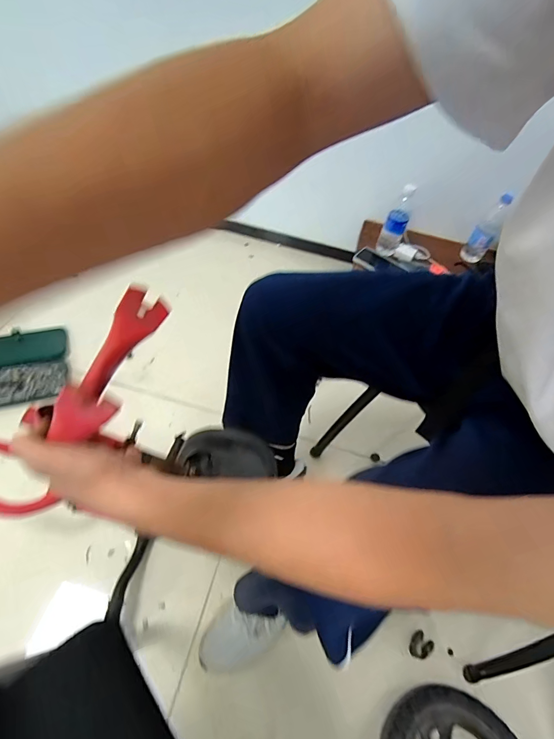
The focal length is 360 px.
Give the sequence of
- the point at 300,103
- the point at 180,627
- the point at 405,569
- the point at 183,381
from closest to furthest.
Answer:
the point at 300,103
the point at 405,569
the point at 180,627
the point at 183,381

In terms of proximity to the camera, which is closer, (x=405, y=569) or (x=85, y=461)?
(x=405, y=569)

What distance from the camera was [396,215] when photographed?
3.400 feet

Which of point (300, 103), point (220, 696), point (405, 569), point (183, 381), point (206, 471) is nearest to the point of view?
point (300, 103)

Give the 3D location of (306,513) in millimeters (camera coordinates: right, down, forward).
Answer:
(21, 102, 253)

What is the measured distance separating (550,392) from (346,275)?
0.289 metres

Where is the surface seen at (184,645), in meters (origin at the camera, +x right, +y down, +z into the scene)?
(-0.168, 0.500, 0.648)

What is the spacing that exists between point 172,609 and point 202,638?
7.9 centimetres

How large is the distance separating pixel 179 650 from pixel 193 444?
0.436 m

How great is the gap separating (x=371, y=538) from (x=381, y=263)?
103.1 centimetres

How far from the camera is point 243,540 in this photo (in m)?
0.243

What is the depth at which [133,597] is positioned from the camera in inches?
26.66

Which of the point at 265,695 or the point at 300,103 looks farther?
the point at 265,695

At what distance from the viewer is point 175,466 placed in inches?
18.94

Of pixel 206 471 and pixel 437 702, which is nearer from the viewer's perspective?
pixel 206 471

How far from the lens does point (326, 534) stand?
9.39 inches

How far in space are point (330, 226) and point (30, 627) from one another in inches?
49.90

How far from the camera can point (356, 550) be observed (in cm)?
22.7

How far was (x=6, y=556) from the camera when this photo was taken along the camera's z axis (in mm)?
696

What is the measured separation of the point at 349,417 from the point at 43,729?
2.117ft

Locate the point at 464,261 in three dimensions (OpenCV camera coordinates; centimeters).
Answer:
(60.5, -34.7, 115.5)

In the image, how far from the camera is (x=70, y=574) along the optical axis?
71.0cm

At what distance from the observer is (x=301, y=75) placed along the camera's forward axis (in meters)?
0.184
